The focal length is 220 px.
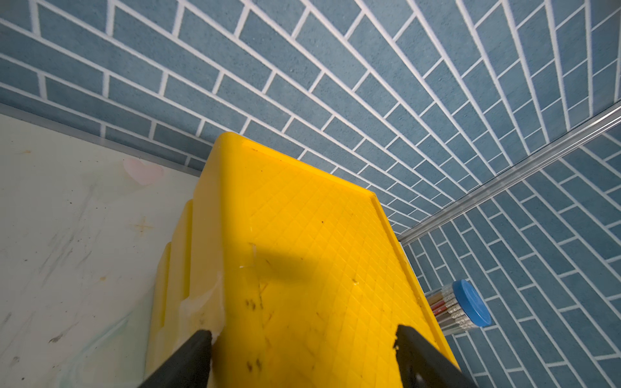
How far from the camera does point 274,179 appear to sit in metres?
0.158

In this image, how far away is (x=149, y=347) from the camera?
0.729 feet

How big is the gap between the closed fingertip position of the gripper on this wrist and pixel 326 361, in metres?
0.027

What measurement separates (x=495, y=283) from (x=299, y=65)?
74.1 centimetres

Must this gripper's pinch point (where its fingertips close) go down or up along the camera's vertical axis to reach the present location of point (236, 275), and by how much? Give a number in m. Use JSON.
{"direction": "up", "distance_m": 0.021}

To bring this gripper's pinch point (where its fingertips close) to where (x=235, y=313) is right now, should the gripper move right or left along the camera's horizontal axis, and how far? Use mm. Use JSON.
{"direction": "left", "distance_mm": 29}

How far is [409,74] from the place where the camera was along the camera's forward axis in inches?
14.13

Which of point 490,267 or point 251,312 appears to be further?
point 490,267

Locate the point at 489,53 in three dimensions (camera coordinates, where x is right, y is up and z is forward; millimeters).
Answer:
(306, 238, 358)

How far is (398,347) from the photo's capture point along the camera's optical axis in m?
0.090

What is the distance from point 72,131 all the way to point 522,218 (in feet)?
3.282

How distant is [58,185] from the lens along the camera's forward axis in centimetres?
26.5

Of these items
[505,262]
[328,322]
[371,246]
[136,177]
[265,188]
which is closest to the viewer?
[328,322]

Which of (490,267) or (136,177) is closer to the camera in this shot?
(136,177)

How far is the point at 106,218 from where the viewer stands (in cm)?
27.7

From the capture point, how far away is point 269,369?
90mm

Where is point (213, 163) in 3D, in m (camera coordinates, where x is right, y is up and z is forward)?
(-0.063, 0.029, 0.152)

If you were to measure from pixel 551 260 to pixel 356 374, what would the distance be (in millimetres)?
735

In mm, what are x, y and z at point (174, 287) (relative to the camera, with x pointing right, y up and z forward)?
(-104, -60, 175)

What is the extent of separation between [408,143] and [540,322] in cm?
53.6

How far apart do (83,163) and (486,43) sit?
2.029 feet

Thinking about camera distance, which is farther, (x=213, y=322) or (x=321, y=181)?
(x=321, y=181)

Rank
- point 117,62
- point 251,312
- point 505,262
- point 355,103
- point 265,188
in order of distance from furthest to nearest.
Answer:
point 505,262 → point 355,103 → point 117,62 → point 265,188 → point 251,312

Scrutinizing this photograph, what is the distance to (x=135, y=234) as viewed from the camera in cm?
28.8

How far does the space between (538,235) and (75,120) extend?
1009mm

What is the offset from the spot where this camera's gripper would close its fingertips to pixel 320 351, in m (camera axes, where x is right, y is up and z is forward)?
(0.009, -0.017, 0.014)

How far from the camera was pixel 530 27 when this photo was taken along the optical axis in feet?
1.106
